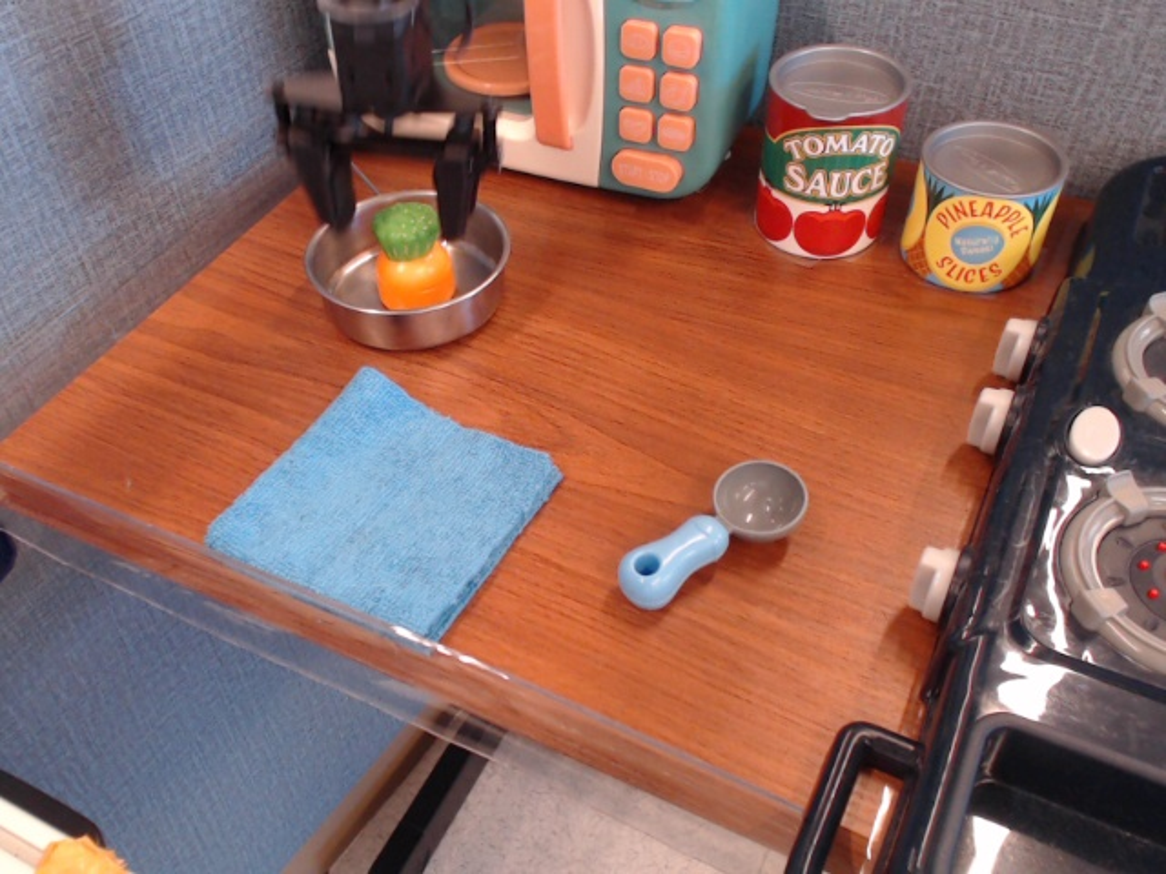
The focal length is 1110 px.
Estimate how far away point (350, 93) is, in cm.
46.0
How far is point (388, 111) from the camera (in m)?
0.462
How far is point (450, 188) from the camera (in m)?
0.482
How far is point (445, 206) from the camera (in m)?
0.490
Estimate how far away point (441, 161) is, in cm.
47.3
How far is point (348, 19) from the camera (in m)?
0.428
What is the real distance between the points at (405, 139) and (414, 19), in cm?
5.0
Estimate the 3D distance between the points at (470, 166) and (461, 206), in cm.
1.9
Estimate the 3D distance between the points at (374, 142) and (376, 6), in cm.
6.7
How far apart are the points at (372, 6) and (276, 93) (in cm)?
6.8
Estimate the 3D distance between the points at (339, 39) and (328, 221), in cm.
9.0
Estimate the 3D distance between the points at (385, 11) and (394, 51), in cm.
1.9
